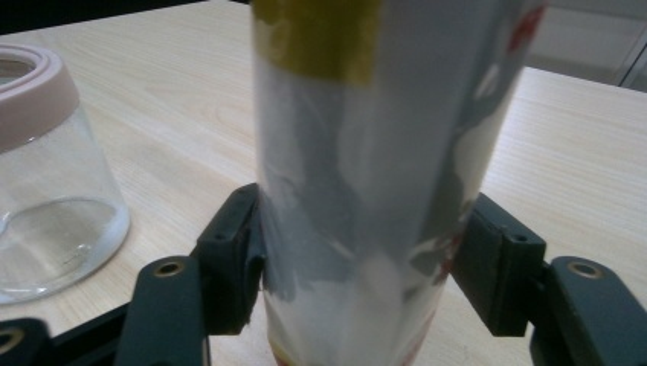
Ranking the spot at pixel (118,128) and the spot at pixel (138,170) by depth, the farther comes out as the spot at pixel (118,128).
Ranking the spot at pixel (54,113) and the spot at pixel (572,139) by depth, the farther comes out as the spot at pixel (572,139).
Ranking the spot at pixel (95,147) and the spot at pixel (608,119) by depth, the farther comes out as the spot at pixel (608,119).
